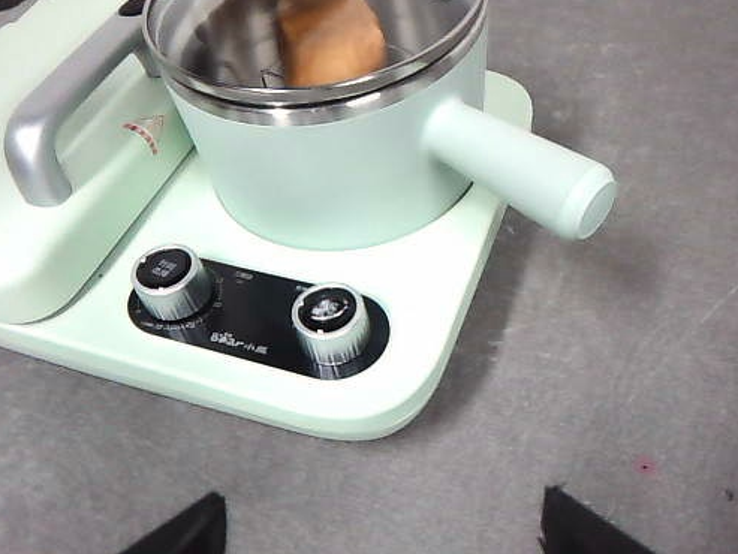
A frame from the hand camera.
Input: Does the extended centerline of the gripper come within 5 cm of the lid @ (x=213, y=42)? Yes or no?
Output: no
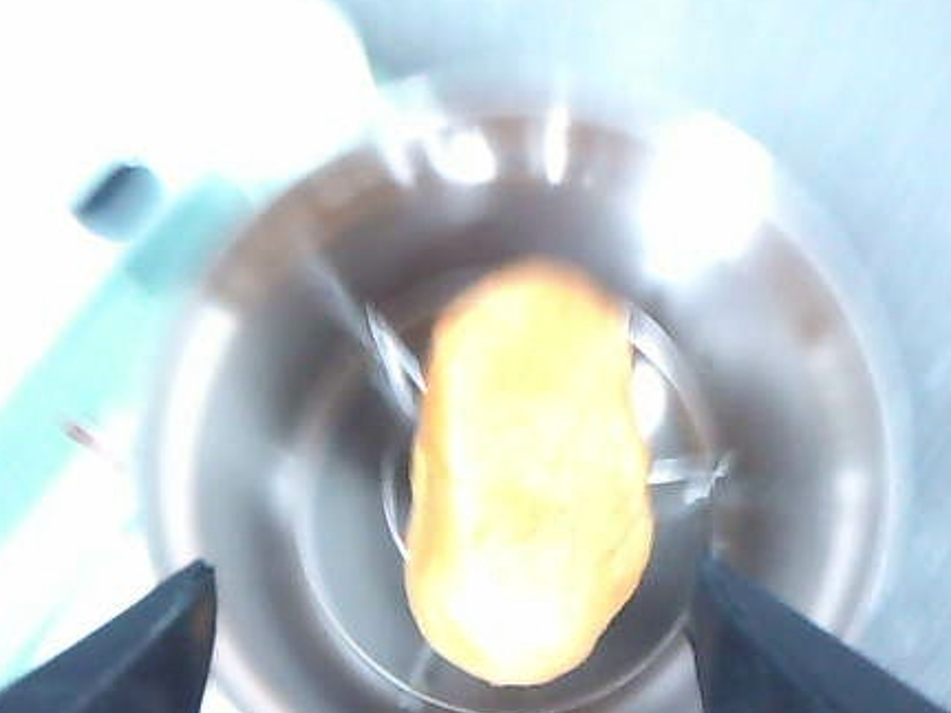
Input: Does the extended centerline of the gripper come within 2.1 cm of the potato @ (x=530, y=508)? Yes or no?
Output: no
